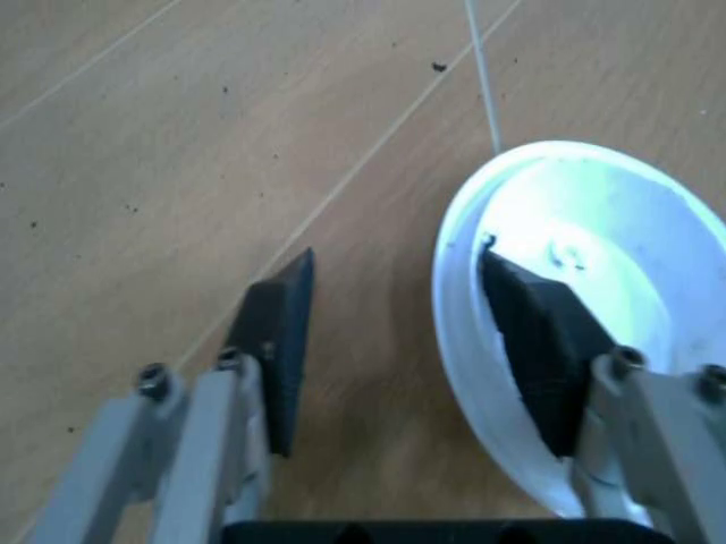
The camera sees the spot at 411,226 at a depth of 6 inches.
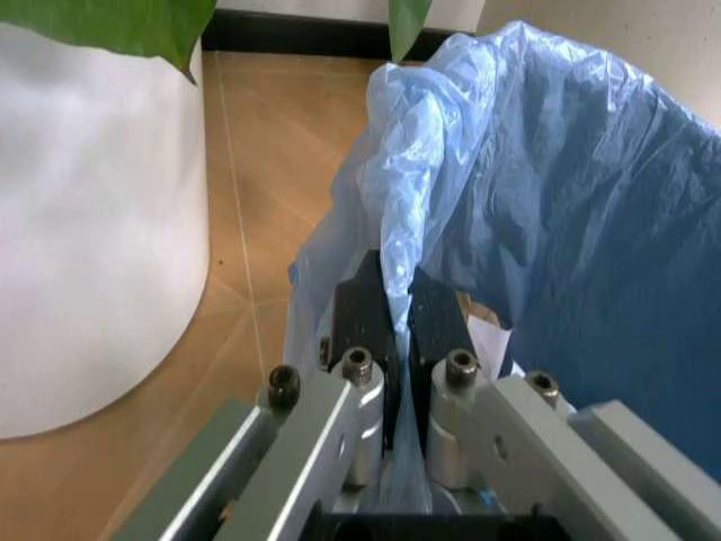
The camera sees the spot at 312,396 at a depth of 3 inches.
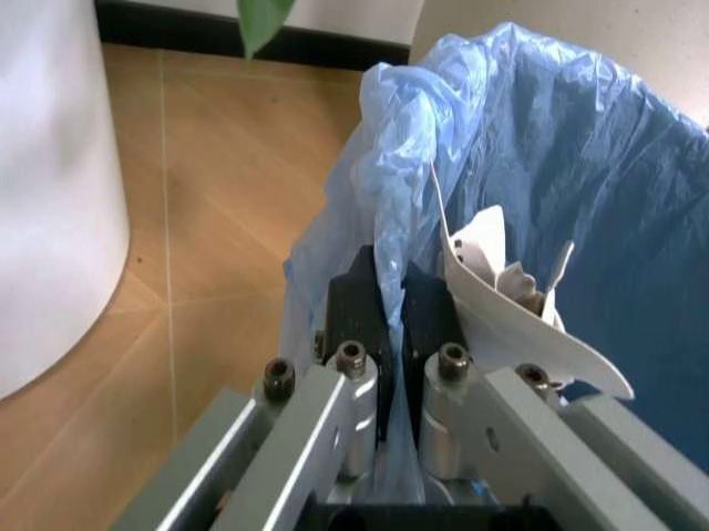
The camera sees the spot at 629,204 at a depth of 8 inches.
